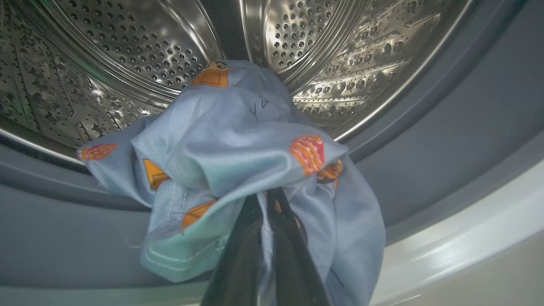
The z-distance from the camera to the spot at pixel (x=481, y=247) is 0.12 m.
From the look of it, the spot at pixel (x=338, y=33) is 0.34 m from the camera.
The camera depth at the spot at pixel (x=217, y=51) is 0.35 m.
Subtracting the depth of the spot at pixel (x=449, y=258) from that of the spot at pixel (x=299, y=65) gives 0.24 m.
The camera depth at the spot at pixel (x=392, y=292) is 0.14 m.
